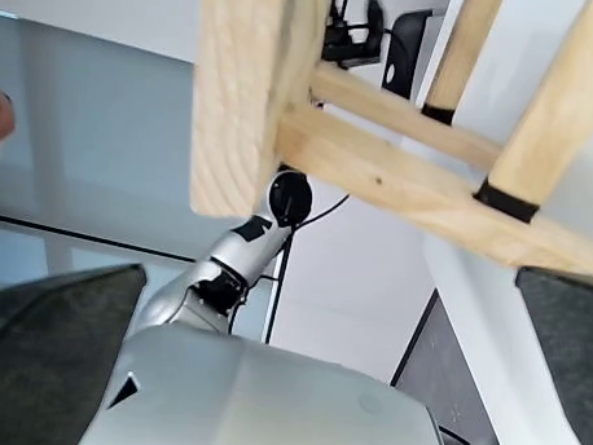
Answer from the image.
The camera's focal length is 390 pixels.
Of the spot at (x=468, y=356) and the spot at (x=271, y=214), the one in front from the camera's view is the spot at (x=468, y=356).
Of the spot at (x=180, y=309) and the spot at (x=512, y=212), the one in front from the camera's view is the spot at (x=512, y=212).
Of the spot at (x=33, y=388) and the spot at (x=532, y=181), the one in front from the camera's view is the spot at (x=33, y=388).
